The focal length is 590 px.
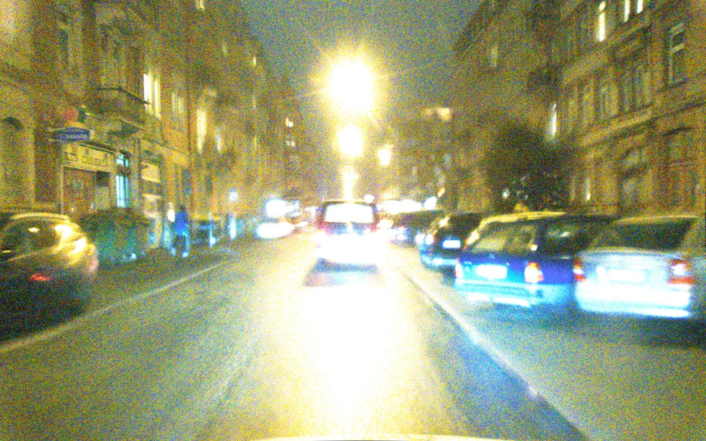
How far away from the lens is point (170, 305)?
1002 cm

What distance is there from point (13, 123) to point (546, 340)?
13.5m

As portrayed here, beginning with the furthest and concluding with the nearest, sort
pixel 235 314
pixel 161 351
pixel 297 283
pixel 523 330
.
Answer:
pixel 297 283 → pixel 235 314 → pixel 523 330 → pixel 161 351

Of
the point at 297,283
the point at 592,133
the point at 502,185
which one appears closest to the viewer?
the point at 297,283

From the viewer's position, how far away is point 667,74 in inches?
876

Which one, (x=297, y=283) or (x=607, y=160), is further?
(x=607, y=160)

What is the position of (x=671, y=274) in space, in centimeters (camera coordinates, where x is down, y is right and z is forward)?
(61, 347, 660)

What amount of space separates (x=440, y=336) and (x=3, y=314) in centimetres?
512

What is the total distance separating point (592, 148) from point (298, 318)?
23847mm

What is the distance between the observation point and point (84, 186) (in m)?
18.1

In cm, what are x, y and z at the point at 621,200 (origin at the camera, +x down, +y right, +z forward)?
(-68, 1148, 2593)

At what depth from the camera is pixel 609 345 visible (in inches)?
270

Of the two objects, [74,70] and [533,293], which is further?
[74,70]

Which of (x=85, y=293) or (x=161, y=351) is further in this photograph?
(x=85, y=293)

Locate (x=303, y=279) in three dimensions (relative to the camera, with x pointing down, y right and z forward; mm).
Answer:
(1411, -1316, 14169)

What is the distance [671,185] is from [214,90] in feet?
74.5

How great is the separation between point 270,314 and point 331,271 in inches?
290

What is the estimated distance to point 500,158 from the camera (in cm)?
3180

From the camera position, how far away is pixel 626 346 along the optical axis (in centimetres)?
665

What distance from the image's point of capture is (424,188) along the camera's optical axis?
2513 inches

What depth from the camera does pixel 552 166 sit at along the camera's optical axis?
106 ft

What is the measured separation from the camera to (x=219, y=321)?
8.33 metres

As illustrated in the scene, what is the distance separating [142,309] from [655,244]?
7.51 m
